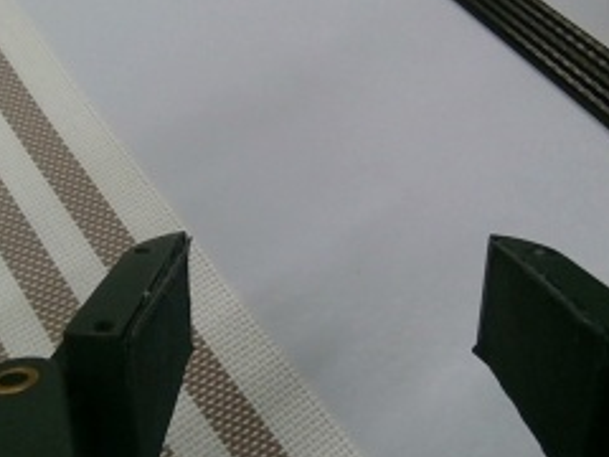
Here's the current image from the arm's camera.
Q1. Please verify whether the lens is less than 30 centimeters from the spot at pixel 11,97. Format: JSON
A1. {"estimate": true}

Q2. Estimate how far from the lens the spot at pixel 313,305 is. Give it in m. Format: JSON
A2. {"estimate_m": 0.16}

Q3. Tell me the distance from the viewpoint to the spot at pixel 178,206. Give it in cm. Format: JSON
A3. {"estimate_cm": 17}

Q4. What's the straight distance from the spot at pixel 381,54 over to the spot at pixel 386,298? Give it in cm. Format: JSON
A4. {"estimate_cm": 9}

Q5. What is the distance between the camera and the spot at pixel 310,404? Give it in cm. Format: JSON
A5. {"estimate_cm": 14}

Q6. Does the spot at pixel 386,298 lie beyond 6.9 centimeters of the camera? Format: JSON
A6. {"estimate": true}

